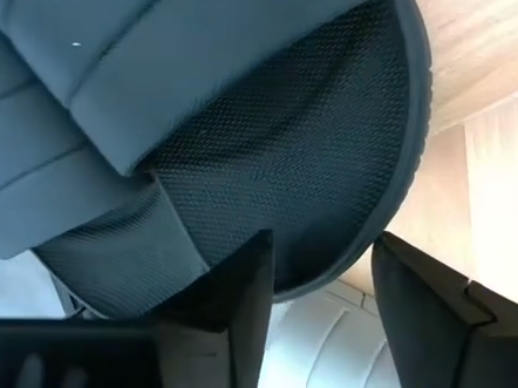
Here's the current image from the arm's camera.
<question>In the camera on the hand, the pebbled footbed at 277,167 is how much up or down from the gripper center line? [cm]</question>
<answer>I'd say 1.7cm up.</answer>
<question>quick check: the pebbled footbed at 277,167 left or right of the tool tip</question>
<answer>Left!</answer>
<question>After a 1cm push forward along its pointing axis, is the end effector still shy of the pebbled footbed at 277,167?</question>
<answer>yes</answer>
